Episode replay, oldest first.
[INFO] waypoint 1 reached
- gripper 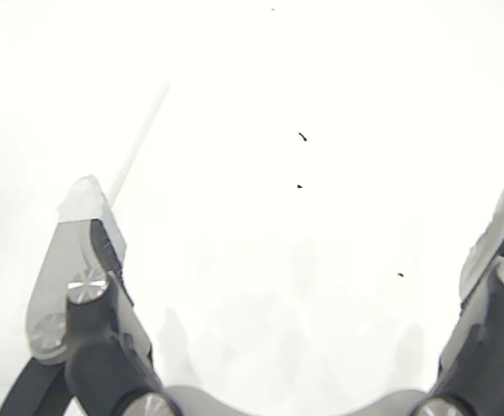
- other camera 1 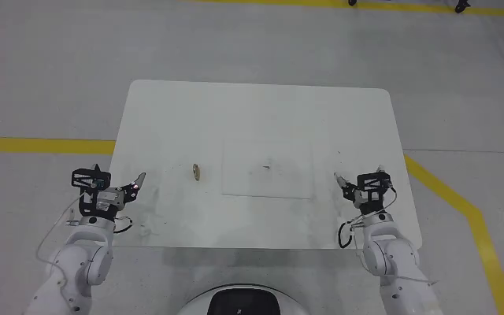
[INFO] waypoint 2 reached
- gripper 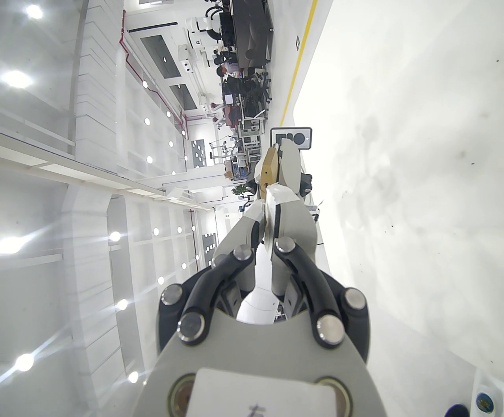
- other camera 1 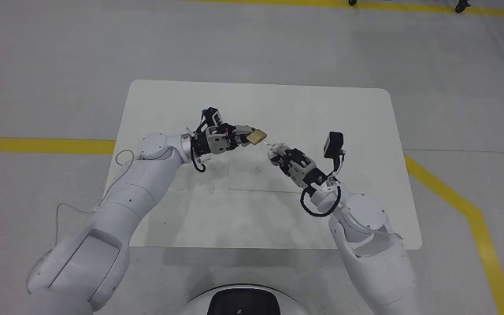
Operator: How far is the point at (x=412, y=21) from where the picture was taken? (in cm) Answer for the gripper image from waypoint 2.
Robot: 19.1 centimetres
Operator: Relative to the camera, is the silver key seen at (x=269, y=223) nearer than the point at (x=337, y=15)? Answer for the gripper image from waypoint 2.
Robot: Yes
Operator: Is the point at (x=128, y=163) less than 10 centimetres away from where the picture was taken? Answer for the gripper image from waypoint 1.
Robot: No
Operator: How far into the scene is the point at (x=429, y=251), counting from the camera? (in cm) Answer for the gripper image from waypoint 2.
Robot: 23.3 centimetres
